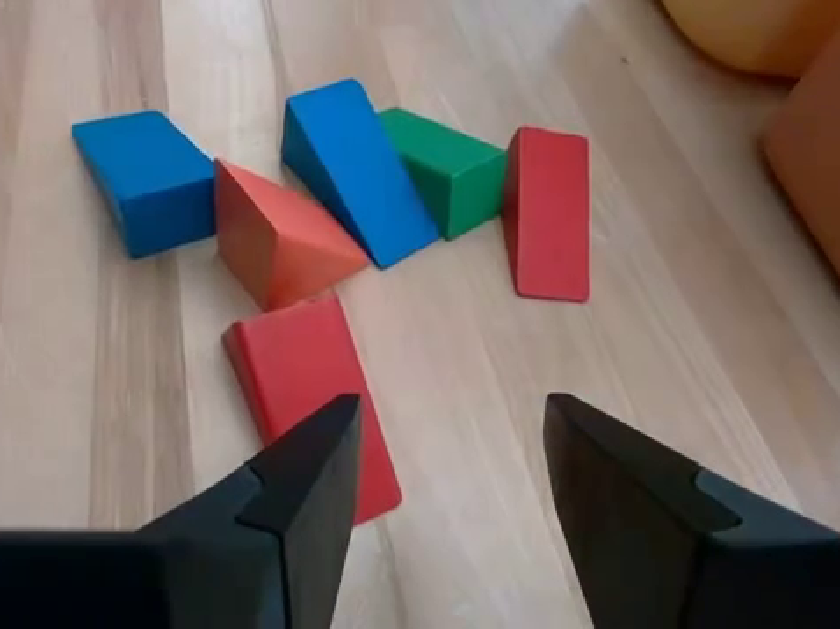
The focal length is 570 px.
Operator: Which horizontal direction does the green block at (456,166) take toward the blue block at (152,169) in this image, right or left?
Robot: left
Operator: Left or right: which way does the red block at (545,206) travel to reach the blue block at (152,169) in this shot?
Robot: left
